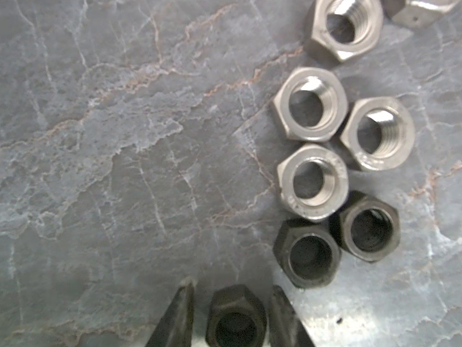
<question>depth of the black hex nut seen at 365,225
Roughly is fine.</question>
<answer>The black hex nut seen at 365,225 sits about 94 millimetres away.</answer>
<question>Not the length, the width: how wide is the black hex nut seen at 365,225? Roughly is fine.</question>
<answer>23 millimetres wide.</answer>
